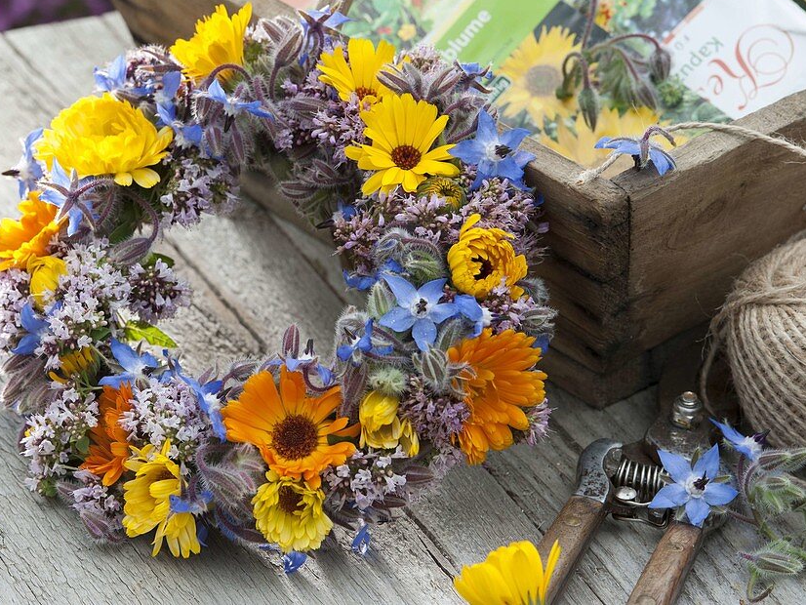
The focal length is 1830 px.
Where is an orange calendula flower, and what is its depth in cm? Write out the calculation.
Position in the image: (496, 389)
Edges: (481, 463), (506, 330)
Apparent span = √((506 − 481)² + (463 − 330)²) = 135 px
Actual span ≈ 5.8 cm
Depth = focal length × actual span / apparent span = 1830 × 5.8 / 135 = 78.6 cm
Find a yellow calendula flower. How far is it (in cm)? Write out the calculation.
Position in the image: (104, 141)
Edges: (42, 134), (165, 148)
Apparent span = √((165 − 42)² + (148 − 134)²) = 124 px
Actual span ≈ 5.7 cm
Depth = focal length × actual span / apparent span = 1830 × 5.7 / 124 = 84.1 cm
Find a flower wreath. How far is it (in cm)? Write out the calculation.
Position in the image: (291, 401)
Edges: (4, 401), (527, 160)
Apparent span = √((527 − 4)² + (401 − 160)²) = 576 px
Actual span ≈ 25.8 cm
Depth = focal length × actual span / apparent span = 1830 × 25.8 / 576 = 82.0 cm
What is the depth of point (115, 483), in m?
0.825
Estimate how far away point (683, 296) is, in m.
0.886
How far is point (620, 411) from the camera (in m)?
0.917
